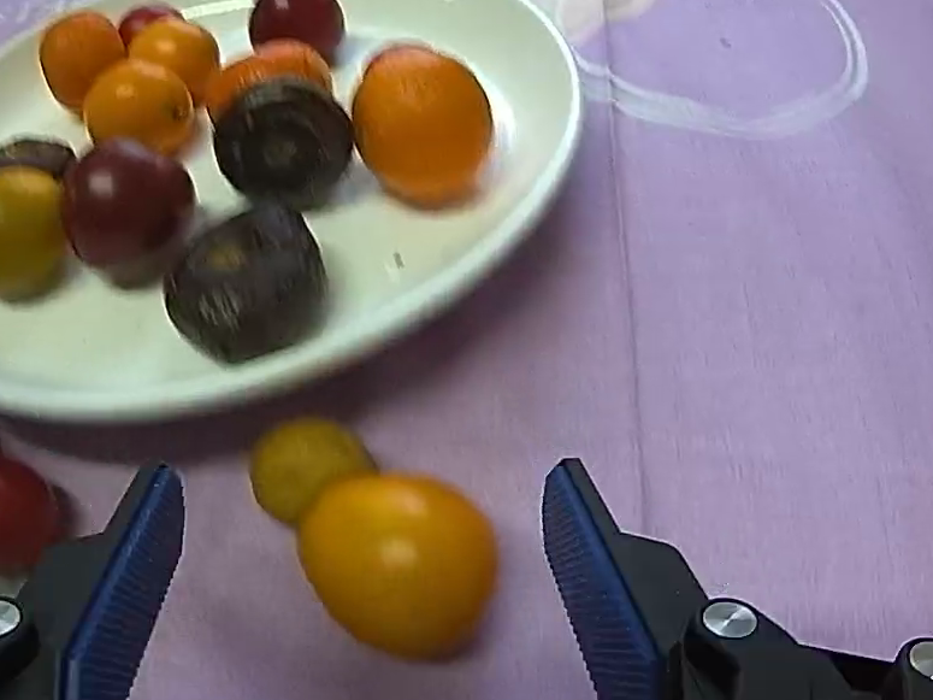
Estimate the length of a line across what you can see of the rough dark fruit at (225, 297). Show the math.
Real size ≈ 4.2 cm
Opposite edges: (174, 323), (319, 252)
Size in the image = √((319 - 174)² + (323 - 252)²) = 161 px
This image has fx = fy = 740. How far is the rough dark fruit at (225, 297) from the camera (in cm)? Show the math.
Depth = focal length × real size / size in the image = 740 × 4.2 / 161 = 19.3 cm
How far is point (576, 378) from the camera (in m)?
0.185
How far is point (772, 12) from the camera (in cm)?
27.9
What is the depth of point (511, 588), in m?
0.151
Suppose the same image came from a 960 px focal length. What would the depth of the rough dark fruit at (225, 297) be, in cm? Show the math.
Depth = focal length × real size / size in the image = 960 × 4.2 / 161 = 25.0 cm
